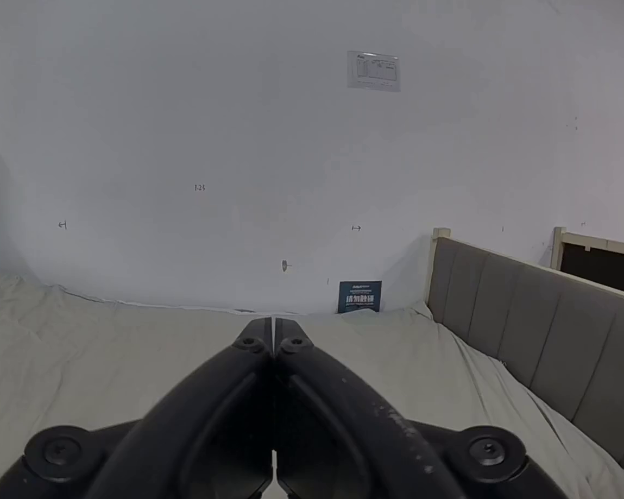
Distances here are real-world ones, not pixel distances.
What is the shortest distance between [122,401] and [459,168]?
142.4 centimetres

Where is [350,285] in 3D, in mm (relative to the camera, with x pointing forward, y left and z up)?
(1259, -157, -150)

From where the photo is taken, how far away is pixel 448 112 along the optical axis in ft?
3.859

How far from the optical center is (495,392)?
61.3 cm

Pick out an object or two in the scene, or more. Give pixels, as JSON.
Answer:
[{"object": "grey padded headboard", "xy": [577, 341]}]

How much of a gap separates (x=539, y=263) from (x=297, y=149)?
4.583ft

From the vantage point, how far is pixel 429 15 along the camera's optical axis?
1.072 meters

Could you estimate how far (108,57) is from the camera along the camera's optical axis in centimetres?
92.9

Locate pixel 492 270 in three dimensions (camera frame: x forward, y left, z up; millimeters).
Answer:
(809, -522, -80)

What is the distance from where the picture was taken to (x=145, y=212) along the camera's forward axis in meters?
1.094

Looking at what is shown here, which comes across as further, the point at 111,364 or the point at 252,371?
the point at 111,364

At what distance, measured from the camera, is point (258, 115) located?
107.9 cm

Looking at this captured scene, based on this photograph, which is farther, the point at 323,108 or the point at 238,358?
the point at 323,108

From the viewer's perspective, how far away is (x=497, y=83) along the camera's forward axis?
1.180 meters

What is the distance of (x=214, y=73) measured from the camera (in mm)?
1019

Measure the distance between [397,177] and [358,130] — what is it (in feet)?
0.815

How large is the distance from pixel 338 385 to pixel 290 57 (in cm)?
124.9

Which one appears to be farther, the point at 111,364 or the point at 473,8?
the point at 473,8
